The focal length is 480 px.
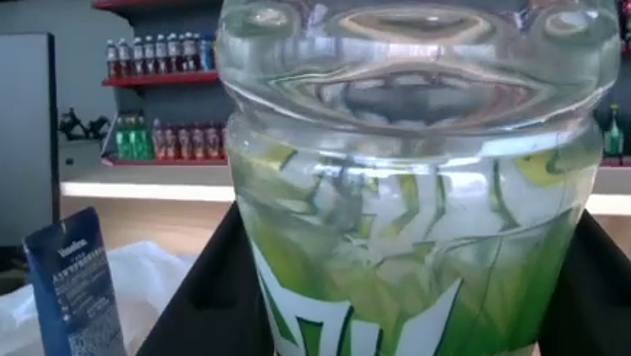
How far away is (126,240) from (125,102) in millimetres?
1872

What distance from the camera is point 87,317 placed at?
1.256 feet

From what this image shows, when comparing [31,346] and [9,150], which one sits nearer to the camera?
[31,346]

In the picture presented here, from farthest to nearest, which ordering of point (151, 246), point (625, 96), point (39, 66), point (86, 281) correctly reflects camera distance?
point (625, 96)
point (39, 66)
point (151, 246)
point (86, 281)

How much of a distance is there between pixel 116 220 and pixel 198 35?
1628 mm

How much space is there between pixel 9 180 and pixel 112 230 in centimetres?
15.1

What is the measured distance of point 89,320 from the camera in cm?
38.2

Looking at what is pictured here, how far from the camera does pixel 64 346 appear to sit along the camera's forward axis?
0.362 metres

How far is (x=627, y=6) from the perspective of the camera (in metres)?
1.532

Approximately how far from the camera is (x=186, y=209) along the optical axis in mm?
716

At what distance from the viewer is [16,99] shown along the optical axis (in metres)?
0.695

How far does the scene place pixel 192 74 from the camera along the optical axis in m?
2.155

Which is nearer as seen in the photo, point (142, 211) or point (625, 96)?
point (142, 211)

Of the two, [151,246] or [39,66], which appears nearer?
[151,246]

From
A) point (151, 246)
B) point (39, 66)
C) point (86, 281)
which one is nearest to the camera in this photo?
point (86, 281)

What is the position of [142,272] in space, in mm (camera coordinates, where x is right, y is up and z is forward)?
(-168, -93, 485)

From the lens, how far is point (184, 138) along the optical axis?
231.8 cm

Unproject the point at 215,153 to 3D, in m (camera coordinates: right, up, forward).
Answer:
(-0.462, 0.114, 2.281)

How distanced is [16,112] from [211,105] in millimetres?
1627

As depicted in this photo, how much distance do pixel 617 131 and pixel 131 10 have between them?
7.471ft

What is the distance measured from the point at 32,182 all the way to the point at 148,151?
171.7 centimetres

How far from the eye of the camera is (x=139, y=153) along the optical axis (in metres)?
2.317

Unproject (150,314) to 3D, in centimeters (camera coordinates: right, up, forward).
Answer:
(-16.3, -13.6, 48.9)
